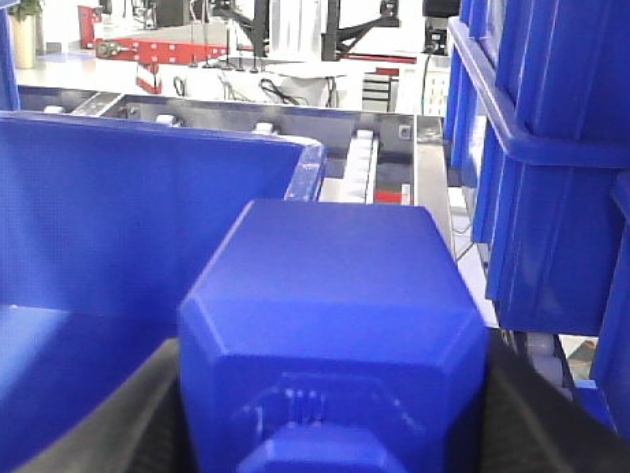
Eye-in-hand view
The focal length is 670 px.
distance from camera to the surface at [114, 428]? Round it.
=> 9cm
The surface at [17, 435] vs the surface at [4, 282], which is nearer the lens?
=> The surface at [17, 435]
Distance of the surface at [51, 123] from the lens? Round it.
=> 50cm
what depth is the surface at [144, 234] at
Round it.
=> 53cm
How far back from the lens is the surface at [126, 364]? Round it.
=> 52cm
need distance the surface at [51, 123] to the surface at [4, 282]
Round it.
=> 15cm
depth of the surface at [119, 227]
Round it.
=> 53cm
